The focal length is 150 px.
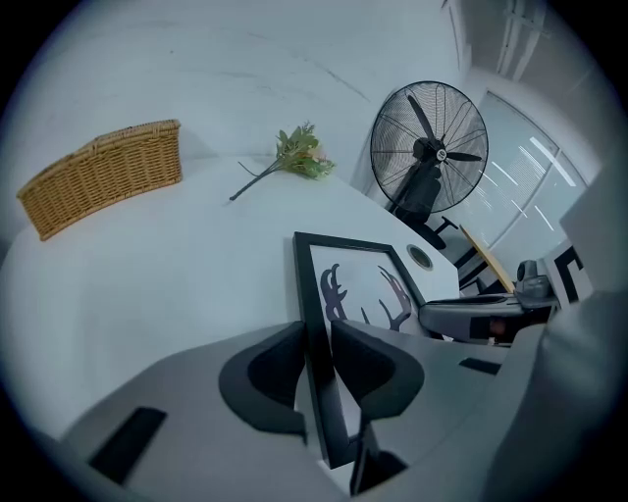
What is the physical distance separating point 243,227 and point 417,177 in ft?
3.15

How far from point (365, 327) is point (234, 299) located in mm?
101

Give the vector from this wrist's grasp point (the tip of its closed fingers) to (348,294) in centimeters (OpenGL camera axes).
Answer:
(2.5, 1.0, -2.8)

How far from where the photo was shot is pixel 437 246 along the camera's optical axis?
1199 mm

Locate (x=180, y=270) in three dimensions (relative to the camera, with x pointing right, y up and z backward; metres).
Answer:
(-0.121, -0.018, -0.105)

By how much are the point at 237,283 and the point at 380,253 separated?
0.17m

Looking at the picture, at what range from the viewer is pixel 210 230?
0.478 ft

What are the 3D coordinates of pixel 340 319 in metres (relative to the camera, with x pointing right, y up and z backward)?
(0.023, -0.062, -0.124)

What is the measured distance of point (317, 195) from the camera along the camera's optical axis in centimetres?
28.4

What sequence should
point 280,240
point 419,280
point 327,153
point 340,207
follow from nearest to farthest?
point 280,240 < point 419,280 < point 340,207 < point 327,153

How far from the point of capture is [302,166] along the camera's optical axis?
0.32 m

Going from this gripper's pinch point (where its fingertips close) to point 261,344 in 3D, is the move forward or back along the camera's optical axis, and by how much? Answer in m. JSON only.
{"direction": "back", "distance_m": 0.042}

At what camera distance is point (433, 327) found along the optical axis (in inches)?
5.13

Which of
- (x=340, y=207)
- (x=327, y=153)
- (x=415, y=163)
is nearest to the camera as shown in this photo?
(x=340, y=207)

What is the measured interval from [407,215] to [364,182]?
0.71m

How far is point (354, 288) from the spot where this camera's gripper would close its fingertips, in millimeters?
47

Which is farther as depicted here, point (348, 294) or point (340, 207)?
point (340, 207)

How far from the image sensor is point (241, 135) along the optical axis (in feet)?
0.99

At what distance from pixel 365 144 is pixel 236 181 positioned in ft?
2.26

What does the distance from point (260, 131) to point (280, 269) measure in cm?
40.0

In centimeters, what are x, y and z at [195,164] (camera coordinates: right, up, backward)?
(-26.1, 18.8, -24.5)

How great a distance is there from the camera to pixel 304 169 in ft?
1.06

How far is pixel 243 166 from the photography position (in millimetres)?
292

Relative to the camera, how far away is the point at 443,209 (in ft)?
2.57

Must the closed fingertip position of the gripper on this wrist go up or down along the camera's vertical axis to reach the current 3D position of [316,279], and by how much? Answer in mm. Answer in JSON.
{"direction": "up", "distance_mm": 25}

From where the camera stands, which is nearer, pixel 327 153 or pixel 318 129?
pixel 318 129

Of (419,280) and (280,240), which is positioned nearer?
(280,240)
